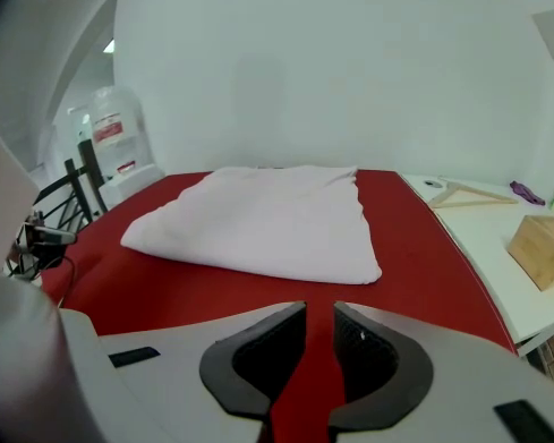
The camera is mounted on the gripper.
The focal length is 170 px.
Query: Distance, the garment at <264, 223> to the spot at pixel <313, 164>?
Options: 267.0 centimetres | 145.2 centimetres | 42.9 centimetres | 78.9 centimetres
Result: 42.9 centimetres
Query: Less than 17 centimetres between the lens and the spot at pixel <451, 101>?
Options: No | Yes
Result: No
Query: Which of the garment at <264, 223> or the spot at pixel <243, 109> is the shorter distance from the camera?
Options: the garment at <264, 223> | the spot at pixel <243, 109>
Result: the garment at <264, 223>
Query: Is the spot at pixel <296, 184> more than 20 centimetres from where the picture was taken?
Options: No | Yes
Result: Yes
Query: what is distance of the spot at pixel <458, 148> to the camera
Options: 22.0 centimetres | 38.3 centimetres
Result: 38.3 centimetres
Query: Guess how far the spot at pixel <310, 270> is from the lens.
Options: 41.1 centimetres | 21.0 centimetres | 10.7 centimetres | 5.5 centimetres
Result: 21.0 centimetres
